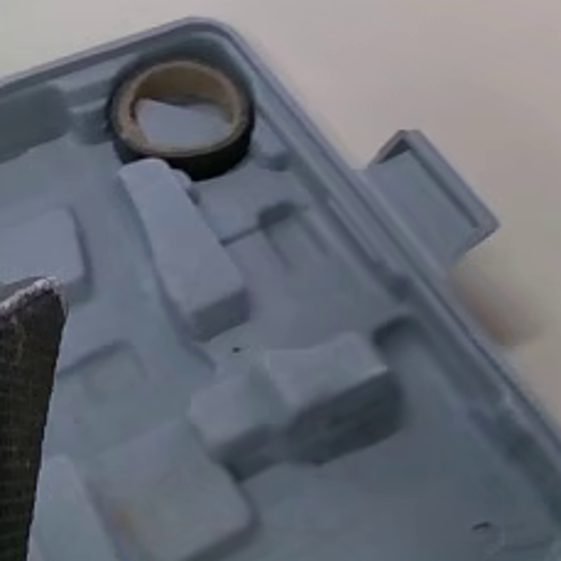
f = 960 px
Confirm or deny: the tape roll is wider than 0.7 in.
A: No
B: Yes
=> B
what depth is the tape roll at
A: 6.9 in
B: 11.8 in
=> B
